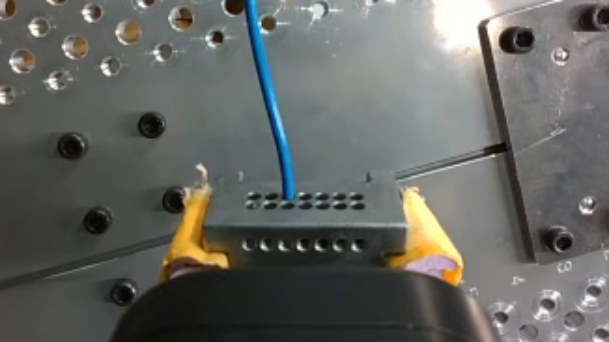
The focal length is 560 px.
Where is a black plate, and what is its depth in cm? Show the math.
Pixel: (566, 122)
Edges: (544, 1), (598, 248)
Size in pixels = sqrt((598 - 544)**2 + (248 - 1)**2) = 253 px
True size ~ 10.0 cm
Distance from the camera = focal length * true size / size in pixels = 560 * 10.0 / 253 = 22.1 cm
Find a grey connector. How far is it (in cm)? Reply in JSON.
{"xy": [309, 236], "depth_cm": 11.4}
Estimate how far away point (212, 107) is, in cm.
21.3
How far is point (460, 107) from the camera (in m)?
0.218
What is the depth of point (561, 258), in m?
0.226
